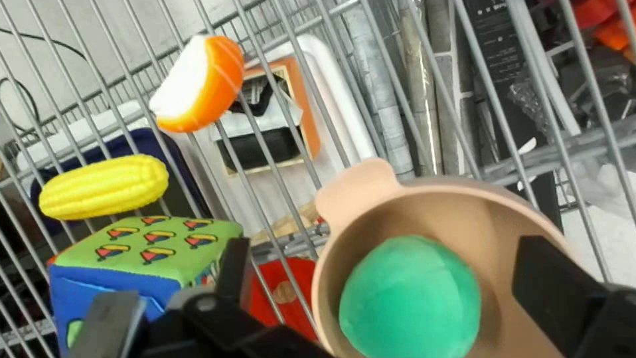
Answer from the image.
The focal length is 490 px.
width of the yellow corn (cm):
3
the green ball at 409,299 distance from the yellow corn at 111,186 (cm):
17
